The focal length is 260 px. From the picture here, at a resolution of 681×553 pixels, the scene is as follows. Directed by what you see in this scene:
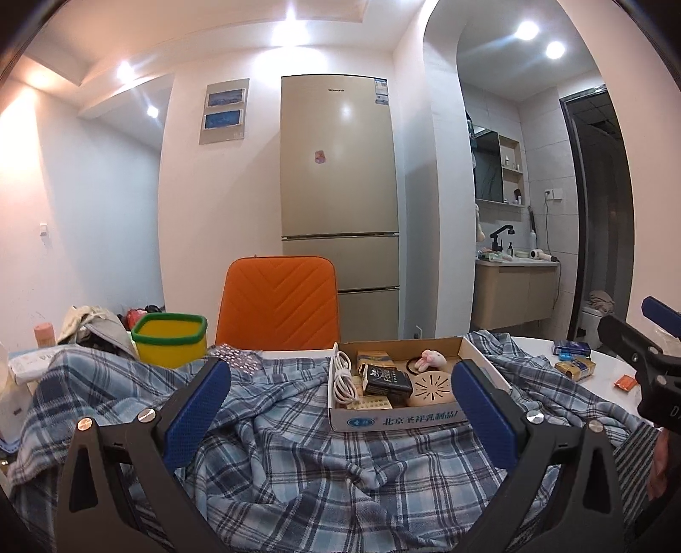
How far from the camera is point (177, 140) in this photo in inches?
52.46

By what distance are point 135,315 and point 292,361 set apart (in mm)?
2641

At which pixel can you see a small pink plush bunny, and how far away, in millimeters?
(430, 360), 399 millimeters

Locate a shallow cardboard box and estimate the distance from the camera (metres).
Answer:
[395, 418], 0.270 metres

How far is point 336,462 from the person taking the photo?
0.680 feet

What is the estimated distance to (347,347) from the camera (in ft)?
1.451

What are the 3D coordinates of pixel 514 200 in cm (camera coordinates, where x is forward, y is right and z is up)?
(168.3, 141.0, 67.1)

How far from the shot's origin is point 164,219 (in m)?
1.422

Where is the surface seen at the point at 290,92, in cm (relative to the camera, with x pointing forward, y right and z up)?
(94.8, -22.4, 87.6)

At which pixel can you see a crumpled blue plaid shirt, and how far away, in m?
[297, 459], 0.223 m

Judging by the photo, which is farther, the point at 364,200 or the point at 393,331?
the point at 393,331

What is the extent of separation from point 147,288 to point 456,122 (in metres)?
3.584

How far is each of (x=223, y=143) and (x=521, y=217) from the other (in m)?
2.304

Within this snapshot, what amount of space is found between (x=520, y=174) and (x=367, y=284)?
1.723 metres

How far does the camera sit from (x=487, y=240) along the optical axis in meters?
1.708

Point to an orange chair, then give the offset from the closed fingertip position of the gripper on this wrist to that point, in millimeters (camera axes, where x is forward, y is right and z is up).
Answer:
[279,302], offset (581, -165, -16)

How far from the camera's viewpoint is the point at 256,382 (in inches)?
14.88

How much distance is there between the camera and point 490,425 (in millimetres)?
68

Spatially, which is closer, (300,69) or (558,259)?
(300,69)

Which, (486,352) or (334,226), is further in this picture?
(334,226)

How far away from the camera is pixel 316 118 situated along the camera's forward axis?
98.9cm
